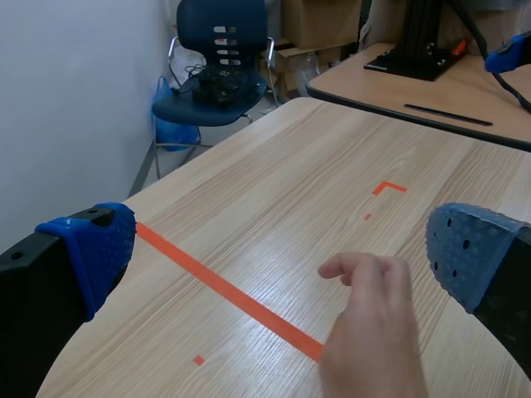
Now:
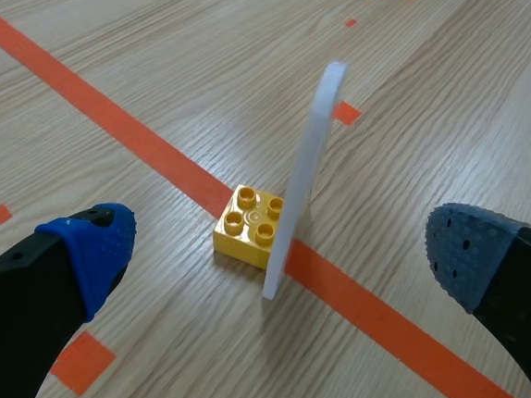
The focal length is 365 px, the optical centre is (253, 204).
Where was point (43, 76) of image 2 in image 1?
[201, 277]
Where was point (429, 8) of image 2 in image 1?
[417, 197]
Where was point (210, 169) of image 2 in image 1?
[299, 325]
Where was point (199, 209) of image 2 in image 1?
[297, 349]
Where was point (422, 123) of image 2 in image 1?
[418, 282]
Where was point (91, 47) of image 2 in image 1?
[221, 255]
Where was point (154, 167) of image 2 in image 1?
[270, 326]
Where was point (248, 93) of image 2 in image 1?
[312, 275]
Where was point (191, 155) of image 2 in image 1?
[288, 318]
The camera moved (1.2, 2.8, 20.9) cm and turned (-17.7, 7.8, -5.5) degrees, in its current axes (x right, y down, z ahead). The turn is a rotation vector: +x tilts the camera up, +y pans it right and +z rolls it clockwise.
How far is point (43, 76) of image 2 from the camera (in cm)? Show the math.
In image 1: (201, 277)
Lens distortion: small
With the camera's turn undone = (201, 277) rotated by (17.7, -7.8, 5.5) degrees = (148, 156)
Disparity in x = 148 - 43 = 105 px
Pixels from centre = 148 - 253 = -105 px
Depth = (focal length * move right - pixels from centre * move ahead) / disparity = (365 * 1.2 - (-105) * 20.9) / 105 = (438 - (-2194.5)) / 105 = 2632.5 / 105 = 25.1 cm
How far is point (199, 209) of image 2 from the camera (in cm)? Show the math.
In image 1: (297, 349)
Lens distortion: small
With the camera's turn undone = (297, 349) rotated by (17.7, -7.8, 5.5) degrees = (238, 230)
Disparity in x = 238 - 199 = 39 px
Pixels from centre = 238 - 253 = -15 px
Depth = (focal length * move right - pixels from centre * move ahead) / disparity = (365 * 1.2 - (-15) * 20.9) / 39 = (438 - (-313.5)) / 39 = 751.5 / 39 = 19.3 cm
